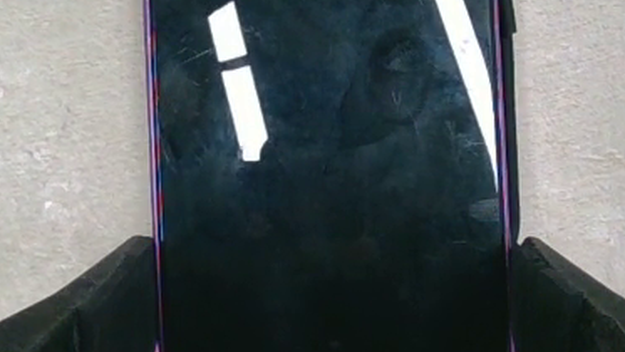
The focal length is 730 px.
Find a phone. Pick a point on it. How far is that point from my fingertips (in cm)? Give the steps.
Where the fingertips would meet: at (337, 252), depth ≈ 15.0 cm
Phone: at (334, 173), depth ≈ 14.3 cm
Forward = object depth - fingertip depth = 14.3 - 15.0 = -0.7 cm
Right of the fingertips ≈ -0.1 cm
Down from the fingertips ≈ -1.6 cm
Distance = sqrt(forward^2 + right^2 + down^2) = sqrt((-0.7)^2 + (-0.1)^2 + (-1.6)^2) = 1.7 cm
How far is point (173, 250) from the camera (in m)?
0.141
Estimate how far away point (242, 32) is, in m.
0.141
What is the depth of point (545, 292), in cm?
12.1
